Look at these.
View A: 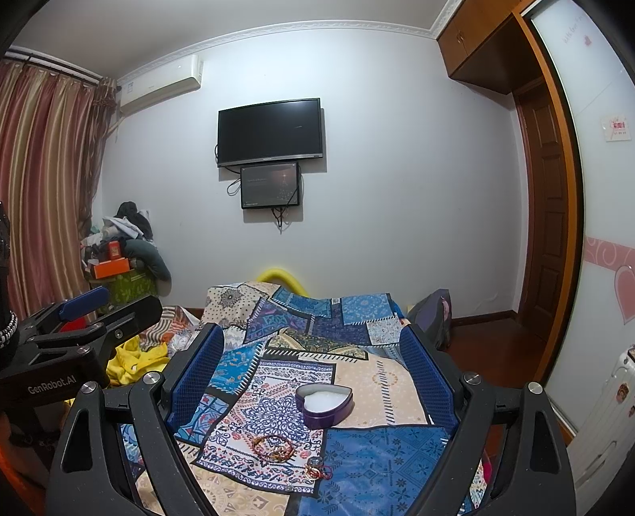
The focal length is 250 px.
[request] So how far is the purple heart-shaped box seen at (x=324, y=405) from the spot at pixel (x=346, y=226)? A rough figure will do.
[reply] Going straight from the purple heart-shaped box seen at (x=324, y=405) to the spot at pixel (x=346, y=226) covers 1357 millimeters.
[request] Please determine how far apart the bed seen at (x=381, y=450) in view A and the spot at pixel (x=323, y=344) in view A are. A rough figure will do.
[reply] The estimated distance from the spot at pixel (x=323, y=344) in view A to the bed seen at (x=381, y=450) in view A is 331 millimeters.
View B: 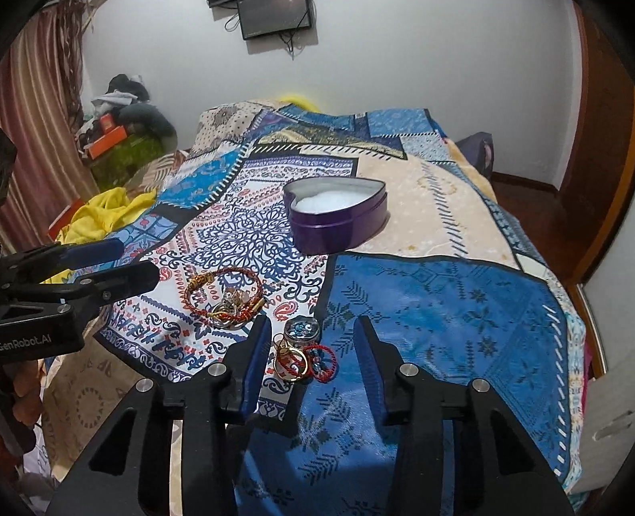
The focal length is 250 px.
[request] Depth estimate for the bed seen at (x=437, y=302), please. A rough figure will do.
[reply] In this image, the depth of the bed seen at (x=437, y=302) is roughly 142 millimeters.
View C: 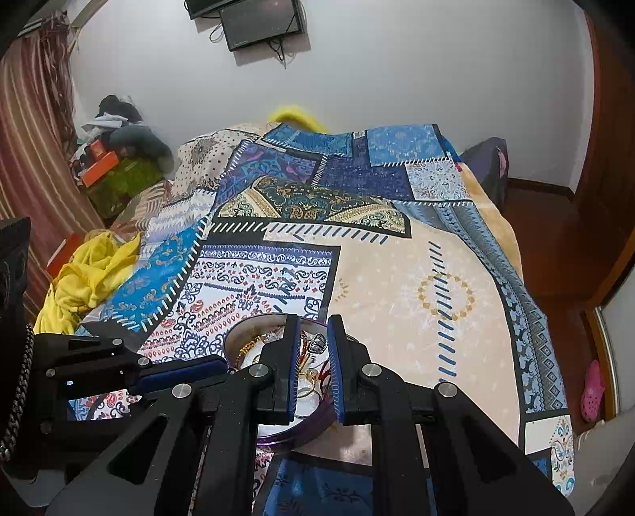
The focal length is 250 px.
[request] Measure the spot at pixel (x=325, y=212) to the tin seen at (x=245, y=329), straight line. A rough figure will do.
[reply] The estimated distance from the tin seen at (x=245, y=329) to the spot at pixel (x=325, y=212) is 161 millimeters.
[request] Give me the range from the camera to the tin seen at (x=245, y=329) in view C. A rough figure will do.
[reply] From where the picture was taken, the tin seen at (x=245, y=329) in view C is about 183 millimeters away.
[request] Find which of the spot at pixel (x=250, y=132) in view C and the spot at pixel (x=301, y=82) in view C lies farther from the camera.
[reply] Of the spot at pixel (x=250, y=132) in view C and the spot at pixel (x=301, y=82) in view C, the camera is farther from the spot at pixel (x=301, y=82) in view C.
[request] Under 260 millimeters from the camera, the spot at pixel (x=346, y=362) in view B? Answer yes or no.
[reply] Yes.
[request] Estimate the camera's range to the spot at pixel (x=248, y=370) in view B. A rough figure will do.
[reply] The camera is separated from the spot at pixel (x=248, y=370) in view B by 75 millimeters.
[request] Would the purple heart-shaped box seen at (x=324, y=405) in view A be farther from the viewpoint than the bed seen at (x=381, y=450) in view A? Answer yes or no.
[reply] Yes.
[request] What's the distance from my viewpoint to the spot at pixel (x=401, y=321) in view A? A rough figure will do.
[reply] From where the picture was taken, the spot at pixel (x=401, y=321) in view A is about 841 millimeters away.
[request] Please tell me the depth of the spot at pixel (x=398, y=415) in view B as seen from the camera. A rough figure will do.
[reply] From where the picture was taken, the spot at pixel (x=398, y=415) in view B is about 62 millimeters away.
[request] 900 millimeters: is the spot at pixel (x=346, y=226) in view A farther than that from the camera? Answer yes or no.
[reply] Yes.
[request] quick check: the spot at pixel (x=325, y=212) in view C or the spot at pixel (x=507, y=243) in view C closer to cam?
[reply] From the camera's viewpoint, the closer of the spot at pixel (x=325, y=212) in view C and the spot at pixel (x=507, y=243) in view C is the spot at pixel (x=325, y=212) in view C.
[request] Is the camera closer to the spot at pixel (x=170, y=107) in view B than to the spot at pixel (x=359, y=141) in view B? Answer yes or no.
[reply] No.
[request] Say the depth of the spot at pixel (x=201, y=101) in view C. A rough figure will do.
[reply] The spot at pixel (x=201, y=101) in view C lies at roughly 1146 millimeters from the camera.
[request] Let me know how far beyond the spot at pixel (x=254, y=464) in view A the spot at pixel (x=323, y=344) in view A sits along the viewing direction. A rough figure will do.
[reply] Relative to the camera, the spot at pixel (x=323, y=344) in view A is deeper than the spot at pixel (x=254, y=464) in view A by 336 millimeters.
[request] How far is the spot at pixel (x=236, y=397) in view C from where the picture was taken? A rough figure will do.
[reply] The spot at pixel (x=236, y=397) in view C lies at roughly 63 millimeters from the camera.
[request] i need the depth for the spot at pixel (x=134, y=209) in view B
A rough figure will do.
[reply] The distance from the camera to the spot at pixel (x=134, y=209) in view B comes out to 476 millimeters.
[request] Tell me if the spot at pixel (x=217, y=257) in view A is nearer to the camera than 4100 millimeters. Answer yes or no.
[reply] Yes.
